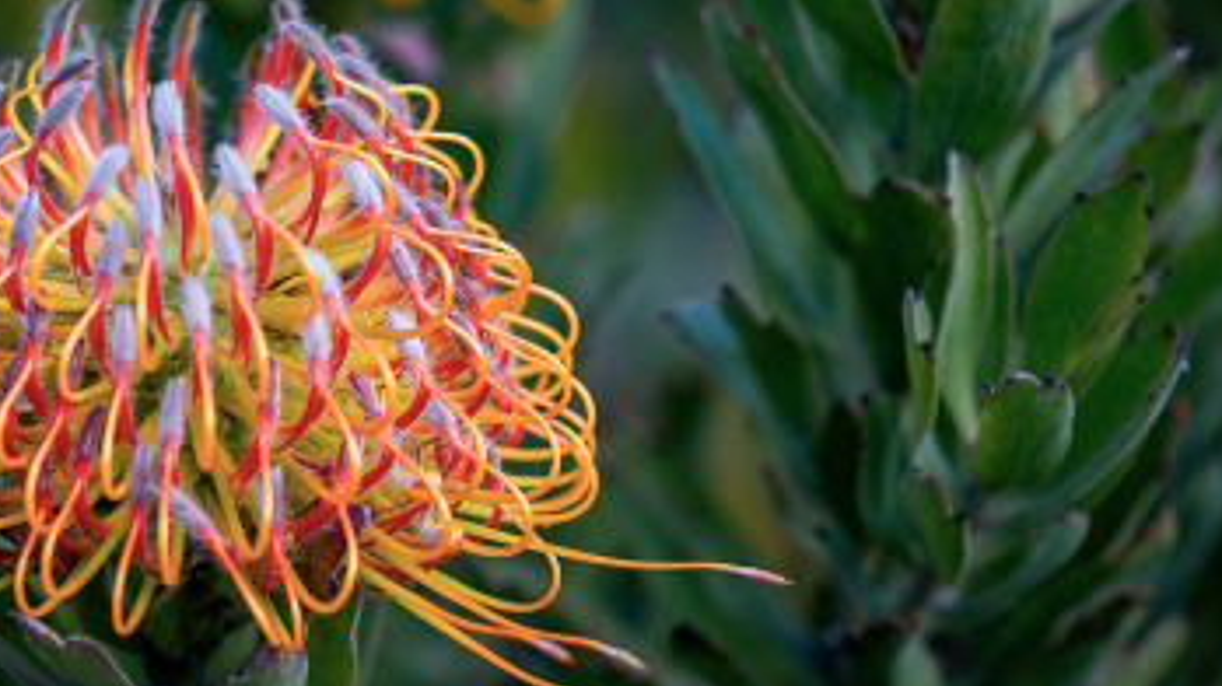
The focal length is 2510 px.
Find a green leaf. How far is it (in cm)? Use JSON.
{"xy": [968, 299], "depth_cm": 30.4}
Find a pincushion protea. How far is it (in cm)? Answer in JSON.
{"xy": [215, 344], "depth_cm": 28.3}
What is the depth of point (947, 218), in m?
0.30
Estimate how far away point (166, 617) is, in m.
0.29
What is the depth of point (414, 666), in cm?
40.3
